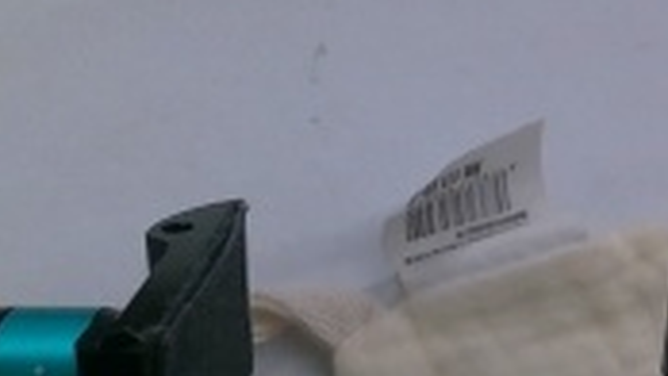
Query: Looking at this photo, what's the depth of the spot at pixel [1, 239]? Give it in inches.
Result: 5.6 inches
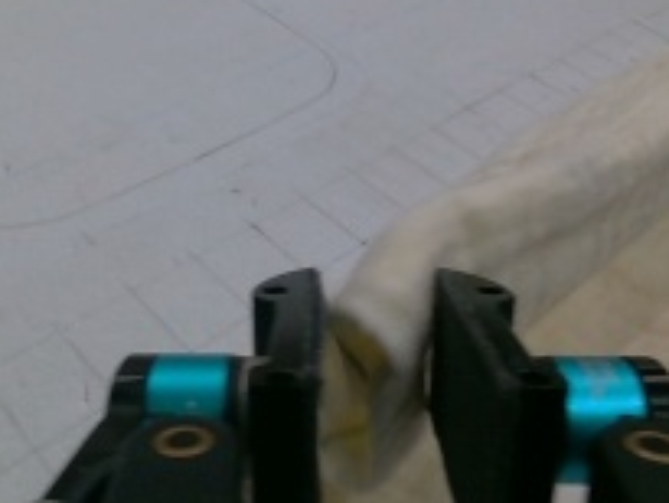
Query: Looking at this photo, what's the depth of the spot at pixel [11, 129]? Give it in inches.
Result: 8.3 inches
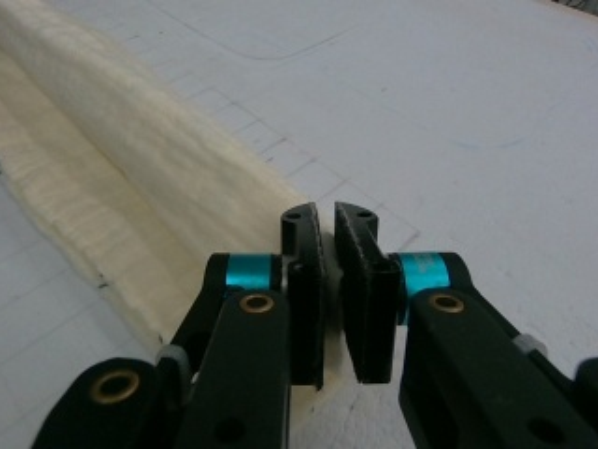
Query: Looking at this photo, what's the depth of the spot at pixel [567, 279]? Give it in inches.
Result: 6.2 inches
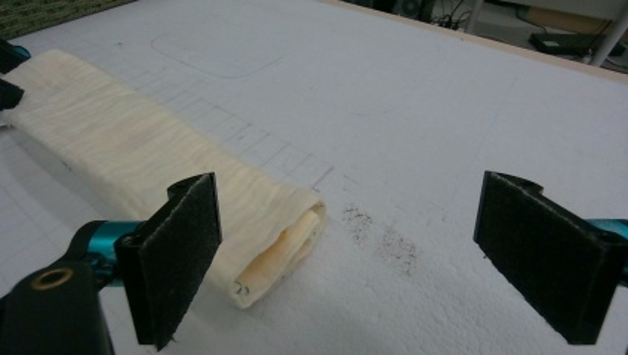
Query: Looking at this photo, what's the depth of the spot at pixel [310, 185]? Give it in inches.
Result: 8.2 inches
